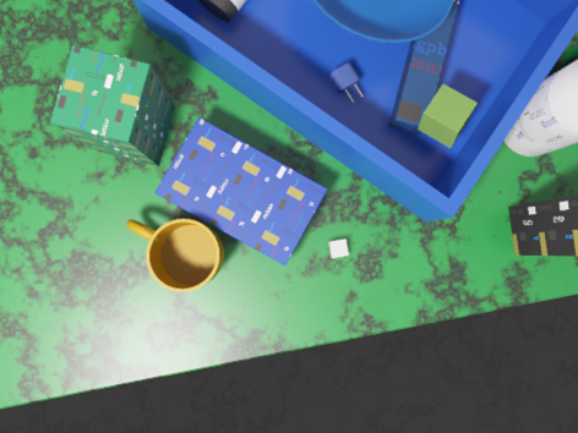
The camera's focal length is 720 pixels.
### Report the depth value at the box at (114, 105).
about 64 cm

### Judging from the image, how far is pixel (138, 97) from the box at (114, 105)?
about 2 cm

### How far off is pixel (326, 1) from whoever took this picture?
about 77 cm

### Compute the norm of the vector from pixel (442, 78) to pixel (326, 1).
about 18 cm

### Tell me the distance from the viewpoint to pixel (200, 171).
about 77 cm

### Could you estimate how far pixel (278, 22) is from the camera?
about 84 cm

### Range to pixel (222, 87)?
about 84 cm

